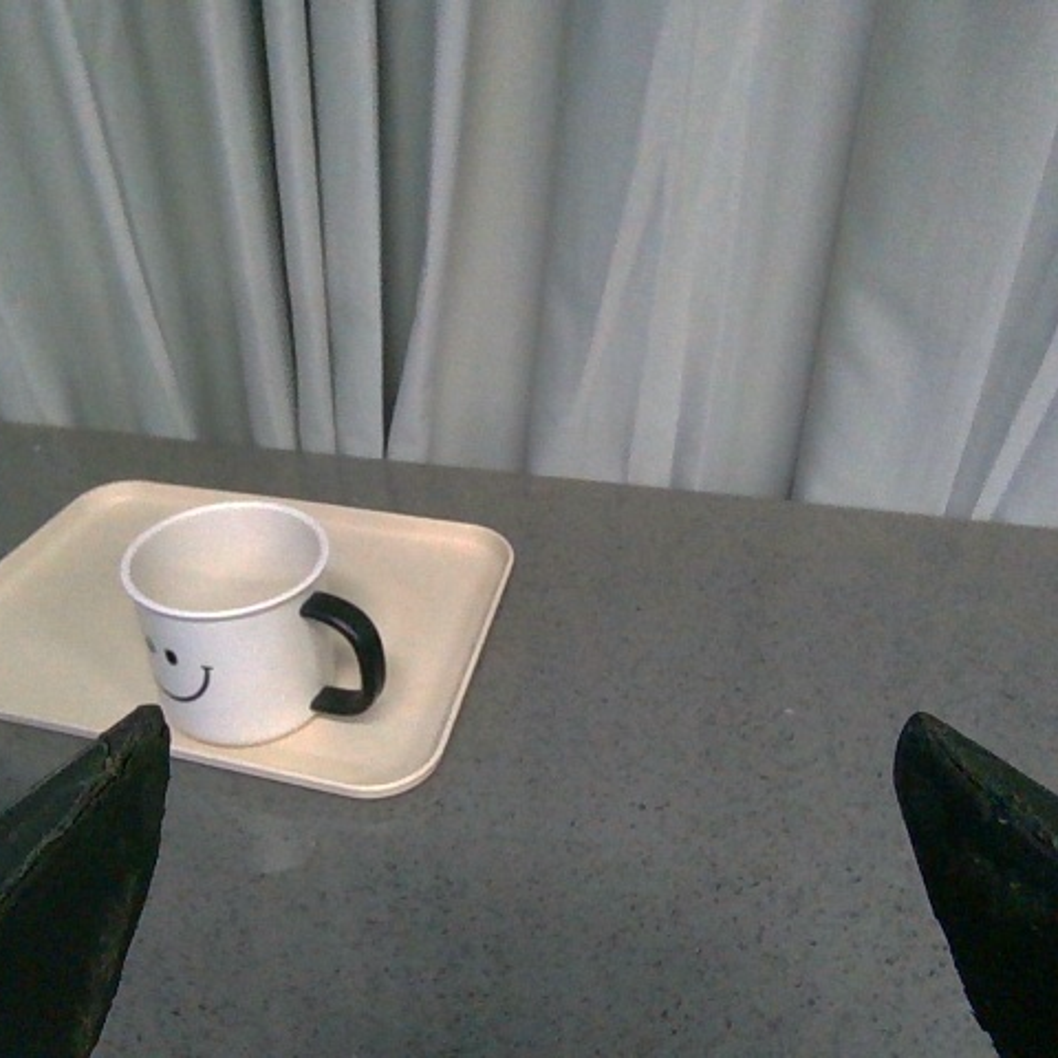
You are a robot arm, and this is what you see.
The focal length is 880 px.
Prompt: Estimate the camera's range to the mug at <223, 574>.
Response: About 46.8cm

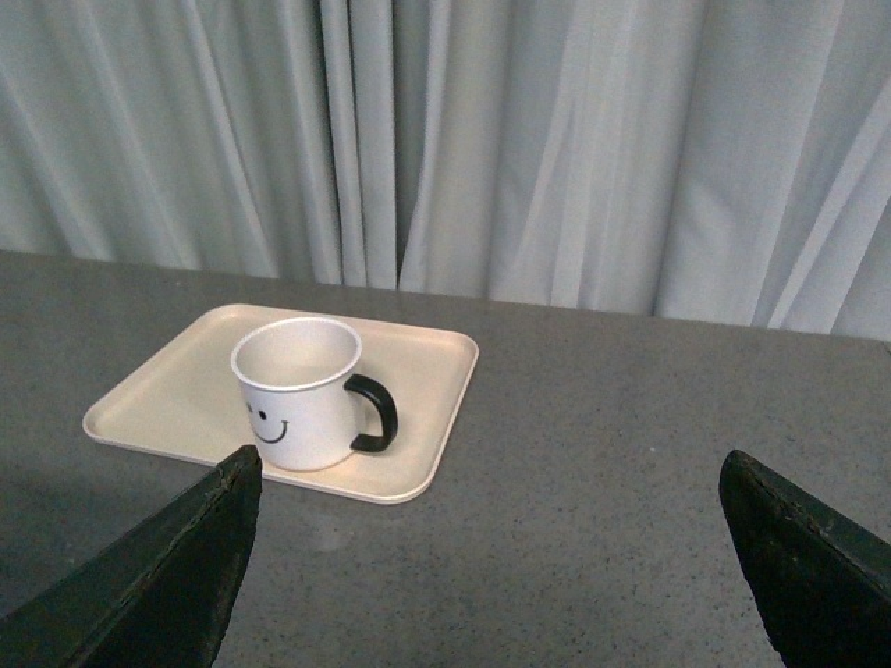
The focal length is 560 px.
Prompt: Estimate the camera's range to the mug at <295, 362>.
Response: About 46.7cm

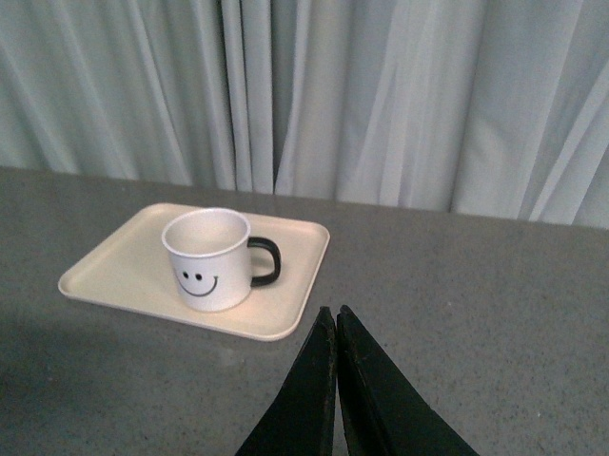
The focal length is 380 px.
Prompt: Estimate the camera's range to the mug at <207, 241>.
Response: About 46.6cm

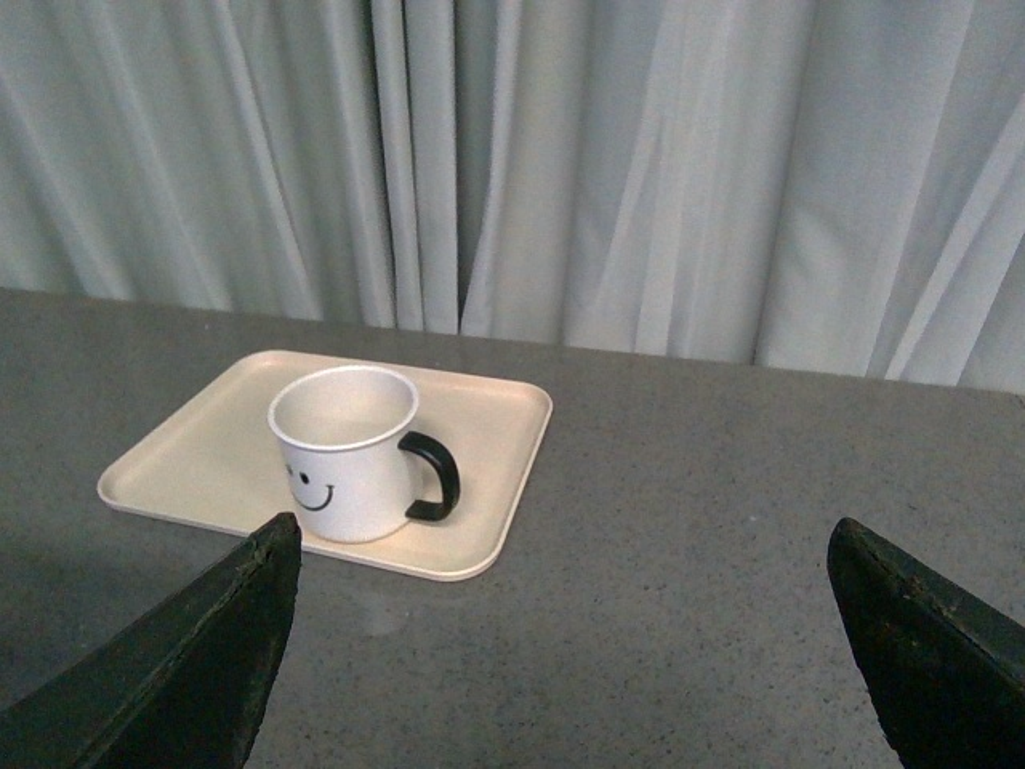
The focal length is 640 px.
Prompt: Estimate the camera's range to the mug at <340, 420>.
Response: About 47.1cm

